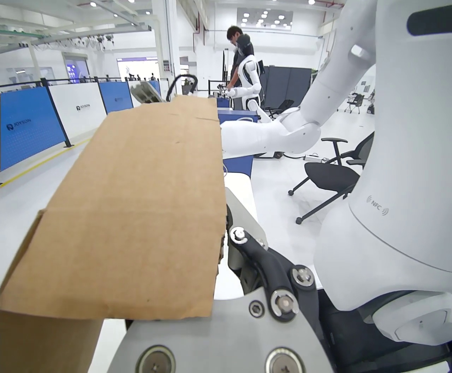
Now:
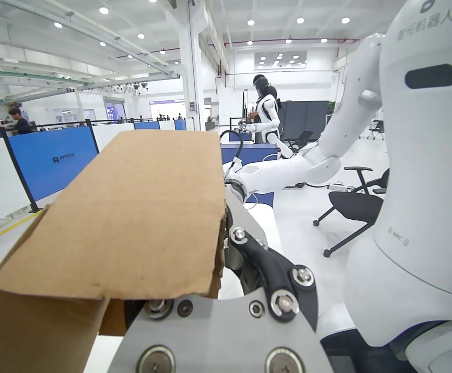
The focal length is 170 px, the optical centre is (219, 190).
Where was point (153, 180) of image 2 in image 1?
moved
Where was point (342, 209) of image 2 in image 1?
[316, 180]
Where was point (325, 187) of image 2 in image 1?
[302, 158]
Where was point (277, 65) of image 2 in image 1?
[261, 24]
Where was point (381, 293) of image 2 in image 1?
[354, 261]
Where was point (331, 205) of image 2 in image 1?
[306, 176]
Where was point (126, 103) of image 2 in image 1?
[90, 59]
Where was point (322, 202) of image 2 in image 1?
[298, 173]
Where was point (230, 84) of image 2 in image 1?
[209, 42]
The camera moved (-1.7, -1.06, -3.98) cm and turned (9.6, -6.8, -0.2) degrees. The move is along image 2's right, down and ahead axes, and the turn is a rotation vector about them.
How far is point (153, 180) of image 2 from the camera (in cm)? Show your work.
Same point in image 1: it moved, so can't triangulate
Depth by eye ≈ 8.1 cm
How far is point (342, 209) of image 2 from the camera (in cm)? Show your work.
Same point in image 1: (316, 180)
Lens distortion: small
With the camera's turn undone = (316, 180) rotated by (-9.6, 6.8, 0.2) degrees = (345, 209)
Disparity in x = 345 - 342 = 3 px, too small to triangulate
Depth by eye ≈ 126.3 cm
